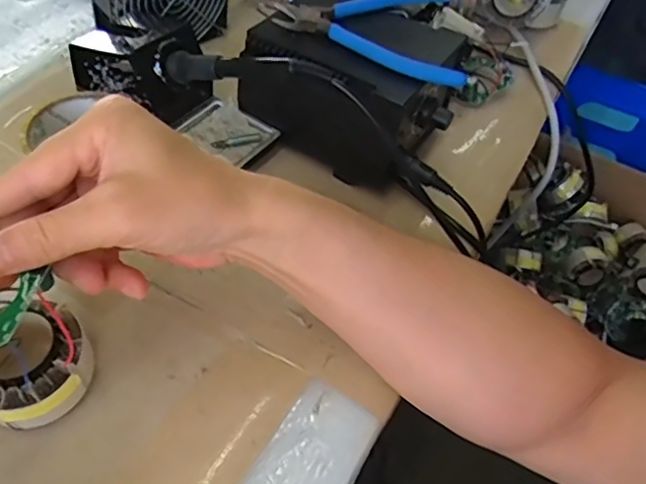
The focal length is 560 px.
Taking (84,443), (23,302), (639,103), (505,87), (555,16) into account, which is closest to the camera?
(23,302)

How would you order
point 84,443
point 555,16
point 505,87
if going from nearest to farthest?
1. point 84,443
2. point 505,87
3. point 555,16

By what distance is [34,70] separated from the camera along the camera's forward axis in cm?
48.3

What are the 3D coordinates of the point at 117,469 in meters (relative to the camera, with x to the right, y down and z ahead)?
(-0.111, 0.123, 0.295)

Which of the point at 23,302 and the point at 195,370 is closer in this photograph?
the point at 23,302

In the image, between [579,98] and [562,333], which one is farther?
[579,98]

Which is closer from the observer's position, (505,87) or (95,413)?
(95,413)

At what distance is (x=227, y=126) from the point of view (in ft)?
1.481

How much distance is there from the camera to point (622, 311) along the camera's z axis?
84.3 cm

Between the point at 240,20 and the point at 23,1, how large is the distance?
0.740 feet

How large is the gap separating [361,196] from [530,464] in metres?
0.219

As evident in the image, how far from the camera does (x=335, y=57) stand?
16.22 inches

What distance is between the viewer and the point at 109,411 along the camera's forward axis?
31.3 centimetres

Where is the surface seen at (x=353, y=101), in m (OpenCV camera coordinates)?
(0.019, -0.090, 0.364)

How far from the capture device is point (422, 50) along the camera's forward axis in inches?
18.04

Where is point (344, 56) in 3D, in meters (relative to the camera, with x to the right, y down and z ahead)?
(0.015, -0.135, 0.414)

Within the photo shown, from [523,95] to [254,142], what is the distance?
276 mm

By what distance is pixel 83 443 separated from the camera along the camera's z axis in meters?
0.301

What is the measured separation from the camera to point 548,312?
346 mm

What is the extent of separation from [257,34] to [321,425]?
0.283m

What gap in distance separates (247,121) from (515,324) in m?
0.260

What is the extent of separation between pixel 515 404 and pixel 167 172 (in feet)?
0.752

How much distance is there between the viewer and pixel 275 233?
0.928 feet
